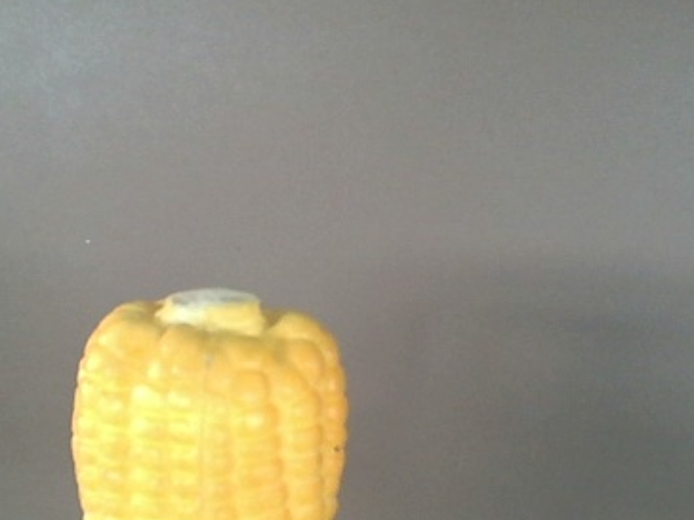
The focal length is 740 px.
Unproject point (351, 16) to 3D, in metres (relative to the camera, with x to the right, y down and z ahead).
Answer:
(0.001, -0.117, 0.366)

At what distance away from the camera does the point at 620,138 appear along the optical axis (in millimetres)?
374

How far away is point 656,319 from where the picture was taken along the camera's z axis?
1.270 ft

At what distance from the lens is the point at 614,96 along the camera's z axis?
0.37m

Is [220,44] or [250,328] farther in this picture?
[220,44]

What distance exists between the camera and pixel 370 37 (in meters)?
0.37

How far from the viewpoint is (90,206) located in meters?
0.38

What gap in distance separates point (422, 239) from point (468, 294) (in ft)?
0.12

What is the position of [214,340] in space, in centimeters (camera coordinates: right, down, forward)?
(-2.2, 1.4, 12.3)

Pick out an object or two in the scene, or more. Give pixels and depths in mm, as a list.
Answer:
- corn (206, 437): 115 mm

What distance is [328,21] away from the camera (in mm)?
366

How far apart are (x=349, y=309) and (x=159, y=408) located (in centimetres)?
27.3

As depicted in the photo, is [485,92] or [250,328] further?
[485,92]

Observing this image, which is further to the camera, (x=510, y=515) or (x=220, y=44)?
(x=510, y=515)

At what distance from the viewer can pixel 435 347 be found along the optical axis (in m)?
0.39

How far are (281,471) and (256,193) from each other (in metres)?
0.27

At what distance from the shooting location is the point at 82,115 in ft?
1.22

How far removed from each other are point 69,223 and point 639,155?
28.9cm
